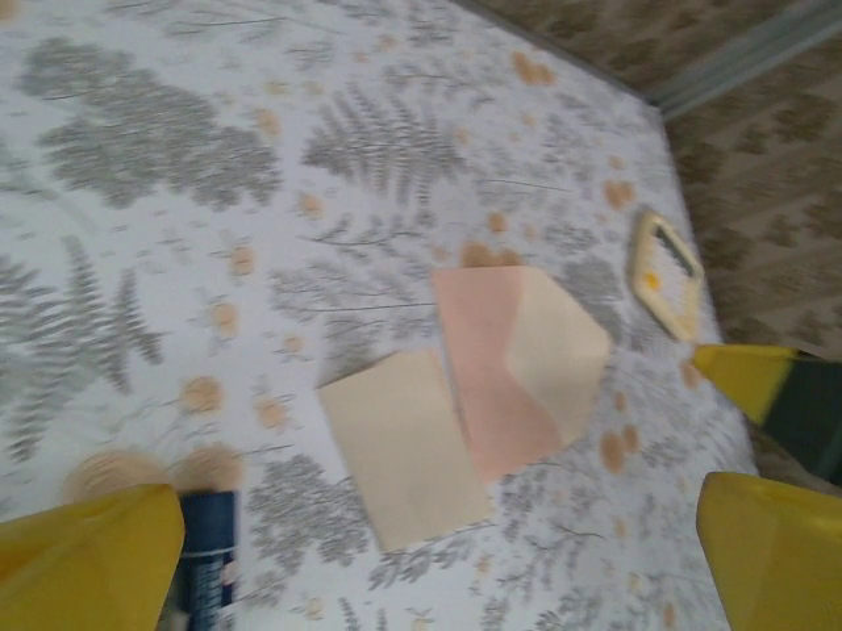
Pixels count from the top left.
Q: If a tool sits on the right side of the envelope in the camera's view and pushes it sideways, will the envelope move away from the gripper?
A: no
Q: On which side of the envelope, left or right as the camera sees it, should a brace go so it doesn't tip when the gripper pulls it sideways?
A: left
